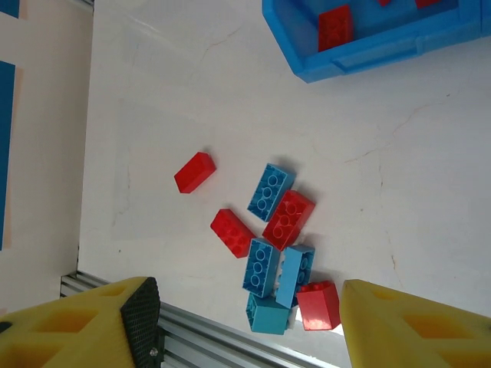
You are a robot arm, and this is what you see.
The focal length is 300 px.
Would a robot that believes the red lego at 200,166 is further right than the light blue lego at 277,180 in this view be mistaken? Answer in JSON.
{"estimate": "yes"}

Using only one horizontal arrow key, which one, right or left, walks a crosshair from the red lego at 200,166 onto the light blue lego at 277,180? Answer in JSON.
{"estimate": "right"}

